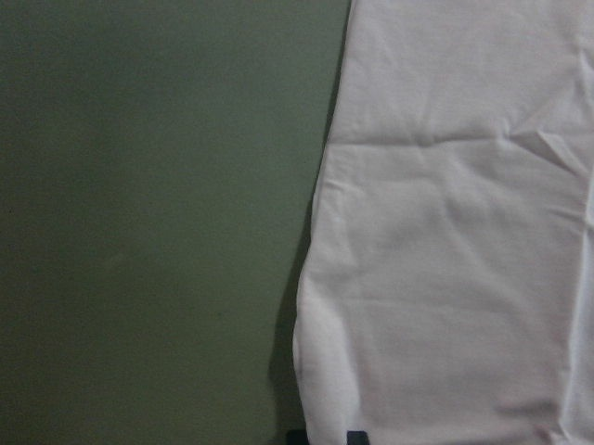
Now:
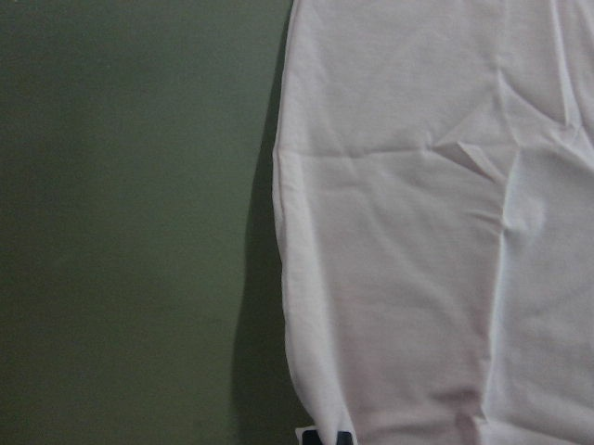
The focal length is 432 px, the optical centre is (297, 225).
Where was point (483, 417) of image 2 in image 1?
[560, 433]
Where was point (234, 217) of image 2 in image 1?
[292, 209]
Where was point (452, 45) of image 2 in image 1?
[530, 25]
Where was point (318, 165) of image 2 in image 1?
[384, 154]
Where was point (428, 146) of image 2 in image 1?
[505, 134]
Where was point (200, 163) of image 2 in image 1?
[257, 151]
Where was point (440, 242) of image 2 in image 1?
[516, 240]
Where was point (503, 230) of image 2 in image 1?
[586, 229]
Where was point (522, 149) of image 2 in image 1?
out of view
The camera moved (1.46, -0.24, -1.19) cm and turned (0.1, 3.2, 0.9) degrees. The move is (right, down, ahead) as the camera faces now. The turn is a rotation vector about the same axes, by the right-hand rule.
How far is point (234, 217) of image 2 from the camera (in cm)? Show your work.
In image 1: (292, 209)
Lens distortion: small
Without the rotation = (292, 209) rotated by (-0.1, -3.2, -0.9) degrees = (268, 210)
Shift in x = 268 - 234 = 34 px
Pixels from centre = 268 - 297 = -29 px
Depth = (focal length × move right - pixels from centre × move ahead) / shift = (432 × 1.46 - (-29) × (-1.19)) / 34 = (630.72 - 34.51) / 34 = 596.21 / 34 = 17.5 cm
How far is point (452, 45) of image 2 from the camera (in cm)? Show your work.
In image 1: (530, 25)
Lens distortion: small
Without the rotation = (530, 25) rotated by (-0.1, -3.2, -0.9) degrees = (497, 28)
Shift in x = 497 - 452 = 45 px
Pixels from centre = 497 - 297 = 200 px
Depth = (focal length × move right - pixels from centre × move ahead) / shift = (432 × 1.46 - 200 × (-1.19)) / 45 = (630.72 - (-238)) / 45 = 868.72 / 45 = 19.3 cm
